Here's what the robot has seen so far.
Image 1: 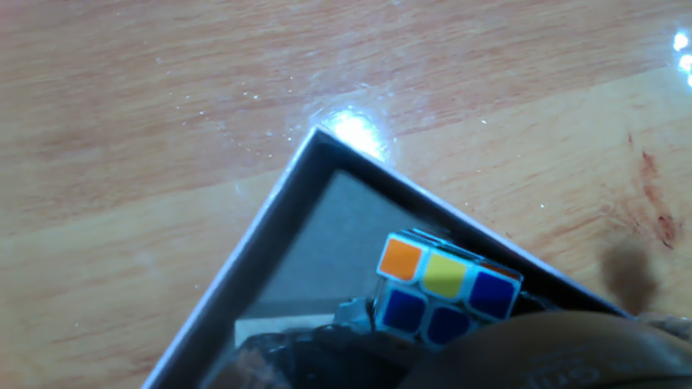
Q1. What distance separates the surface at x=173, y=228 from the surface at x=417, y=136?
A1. ~141 millimetres

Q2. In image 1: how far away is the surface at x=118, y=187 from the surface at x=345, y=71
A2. ~139 millimetres

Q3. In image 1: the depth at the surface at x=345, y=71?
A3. ~266 millimetres

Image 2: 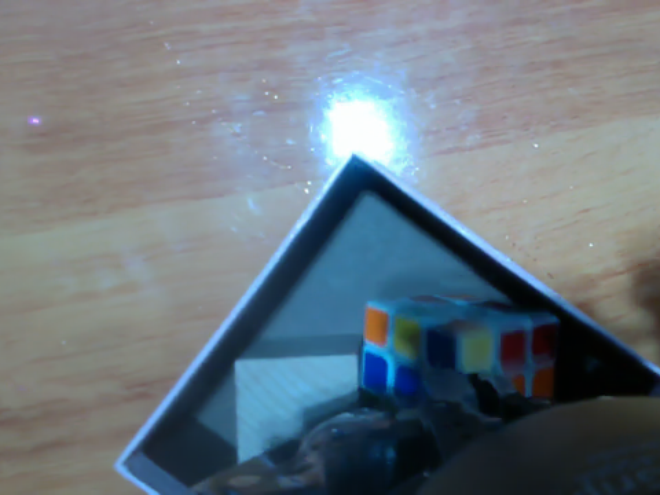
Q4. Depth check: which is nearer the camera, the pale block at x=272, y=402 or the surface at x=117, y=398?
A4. the pale block at x=272, y=402

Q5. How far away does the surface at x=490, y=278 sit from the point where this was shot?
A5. ~286 millimetres

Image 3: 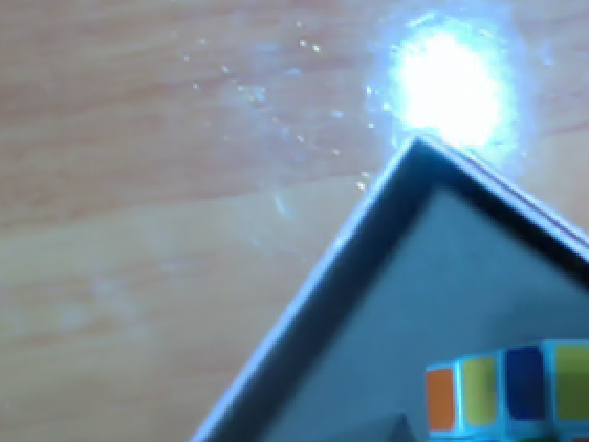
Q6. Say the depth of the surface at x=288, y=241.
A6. ~315 millimetres

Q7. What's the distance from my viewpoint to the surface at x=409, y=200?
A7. ~289 millimetres

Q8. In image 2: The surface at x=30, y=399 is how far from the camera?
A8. ~311 millimetres

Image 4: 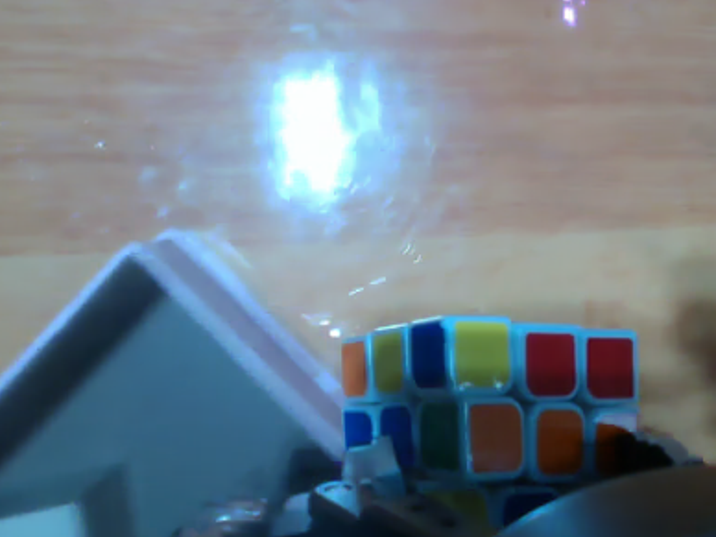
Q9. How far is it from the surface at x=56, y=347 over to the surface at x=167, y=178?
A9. ~85 millimetres

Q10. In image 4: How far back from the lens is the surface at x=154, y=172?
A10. ~323 millimetres

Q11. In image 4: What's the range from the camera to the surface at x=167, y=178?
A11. ~323 millimetres

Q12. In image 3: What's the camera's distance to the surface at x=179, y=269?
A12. ~322 millimetres

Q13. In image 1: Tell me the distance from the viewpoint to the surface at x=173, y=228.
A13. ~265 millimetres

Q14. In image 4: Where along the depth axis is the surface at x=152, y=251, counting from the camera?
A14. ~262 millimetres

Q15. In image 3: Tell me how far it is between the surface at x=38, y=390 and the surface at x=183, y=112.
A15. ~105 millimetres

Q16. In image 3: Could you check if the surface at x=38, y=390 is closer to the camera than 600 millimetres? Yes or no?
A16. yes

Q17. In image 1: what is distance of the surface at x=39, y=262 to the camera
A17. ~267 millimetres

